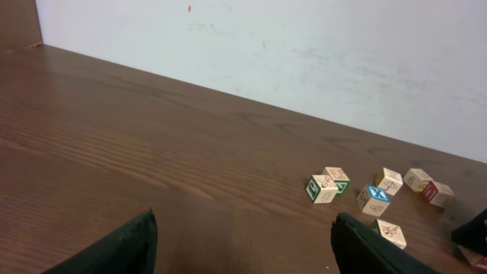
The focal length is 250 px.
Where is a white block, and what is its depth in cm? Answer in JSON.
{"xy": [416, 179], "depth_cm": 43.6}
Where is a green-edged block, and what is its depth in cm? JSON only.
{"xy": [342, 185], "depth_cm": 36.9}
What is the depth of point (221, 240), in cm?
27.2
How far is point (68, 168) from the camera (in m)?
0.30
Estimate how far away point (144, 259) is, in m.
0.09
